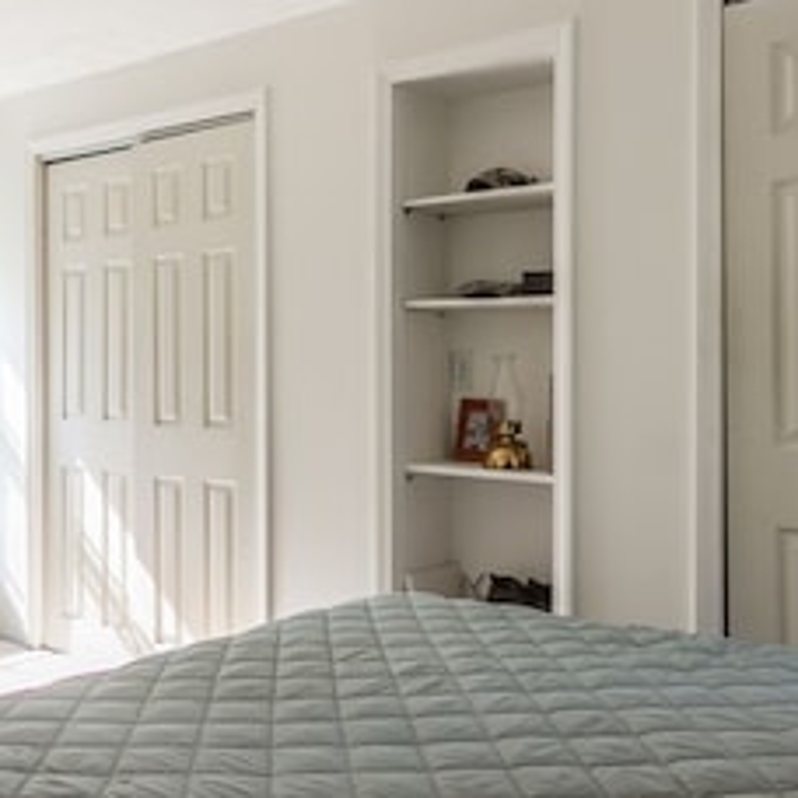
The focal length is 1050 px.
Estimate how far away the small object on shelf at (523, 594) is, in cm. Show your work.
Edges: (486, 585), (553, 596)
True size ≈ 21.8 cm
Size in the image = sqrt((553 - 486)^2 + (596 - 585)^2) = 68 px
Distance = focal length * true size / size in the image = 1050 * 21.8 / 68 = 336.6 cm
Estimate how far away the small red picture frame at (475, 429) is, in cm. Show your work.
Edges: (479, 396), (479, 463)
True size ≈ 22.6 cm
Size in the image = 463 - 396 = 67 px
Distance = focal length * true size / size in the image = 1050 * 22.6 / 67 = 354.2 cm
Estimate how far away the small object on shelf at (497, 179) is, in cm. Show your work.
Edges: (462, 188), (541, 179)
True size ≈ 25.2 cm
Size in the image = sqrt((541 - 462)^2 + (188 - 179)^2) = 80 px
Distance = focal length * true size / size in the image = 1050 * 25.2 / 80 = 330.8 cm
